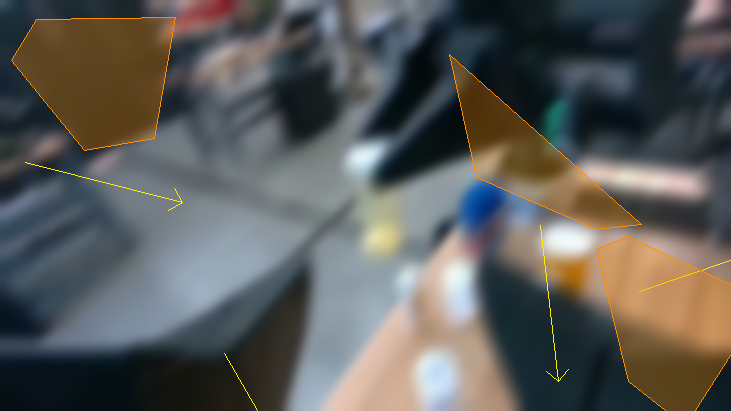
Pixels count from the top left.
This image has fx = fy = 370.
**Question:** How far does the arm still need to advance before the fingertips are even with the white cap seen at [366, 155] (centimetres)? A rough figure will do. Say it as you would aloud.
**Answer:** ten centimetres

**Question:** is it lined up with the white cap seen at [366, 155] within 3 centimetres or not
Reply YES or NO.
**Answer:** YES

